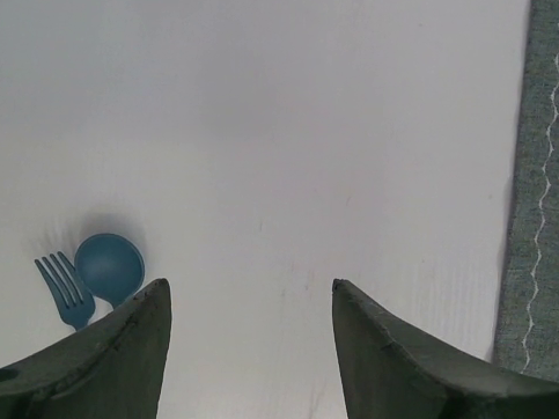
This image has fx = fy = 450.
For this image, determine the depth of the surface at [109, 280]. Measure in centimetres. Answer: 26.6 centimetres
For this image, determine the depth of the surface at [329, 326]. Measure in centimetres. Answer: 28.9 centimetres
For this image, determine the depth of the surface at [28, 384]. Measure in centimetres. Answer: 6.4 centimetres
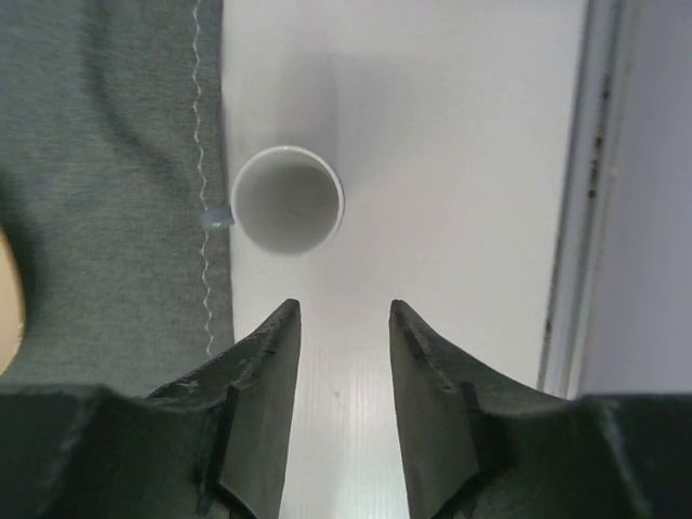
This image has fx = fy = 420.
For this image, determine the depth of the surface at [245, 288]. Measure in centimetres. Answer: 35.5 centimetres
For this image, determine the depth of the surface at [347, 102]. Measure in centimetres. Answer: 32.8 centimetres
For this image, determine the depth of the surface at [372, 37]. Measure in centimetres. Answer: 32.0 centimetres
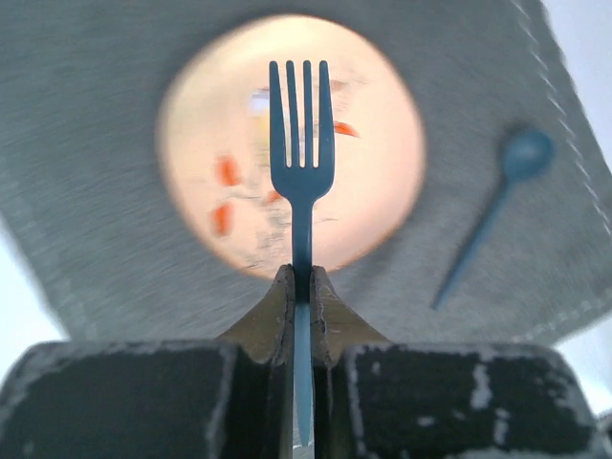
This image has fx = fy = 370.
For this image, determine the depth of the surface at [324, 335]. Measure in centimetres. Answer: 8.1 centimetres
For this image, determine the depth of the surface at [494, 394]. Measure in centimetres. Answer: 3.1 centimetres
For this image, determine the depth of the surface at [82, 261]. Measure in centimetres. Answer: 31.4 centimetres
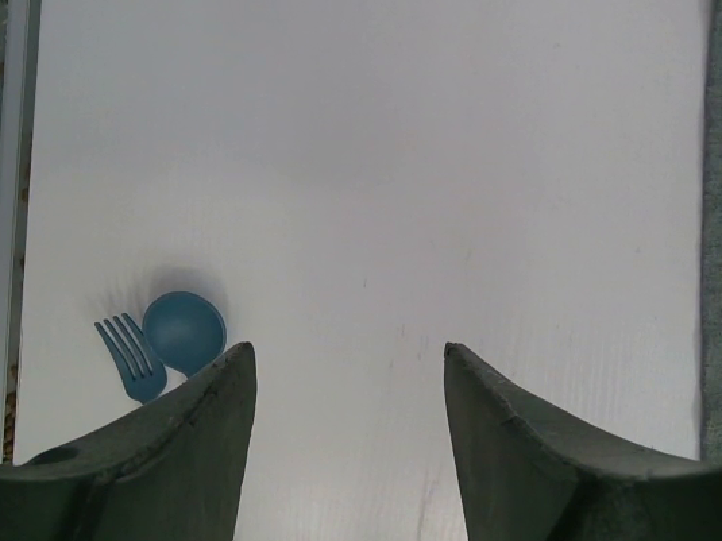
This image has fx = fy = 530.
For this image, determine the depth of the surface at [446, 336]. Measure in centimetres. Answer: 28.3 centimetres
For this image, determine the depth of the surface at [599, 23]. Measure in centimetres. Answer: 28.7 centimetres
For this image, determine the depth of the surface at [35, 443]. Measure in centimetres. Answer: 27.6 centimetres
